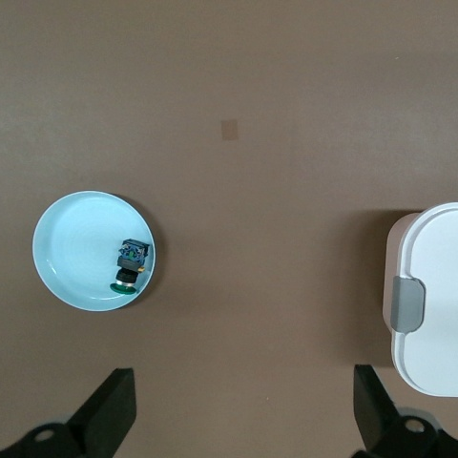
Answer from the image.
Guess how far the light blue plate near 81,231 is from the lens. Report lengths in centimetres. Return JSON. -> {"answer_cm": 56.8}
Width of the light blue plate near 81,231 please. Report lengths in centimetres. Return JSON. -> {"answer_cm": 18.3}
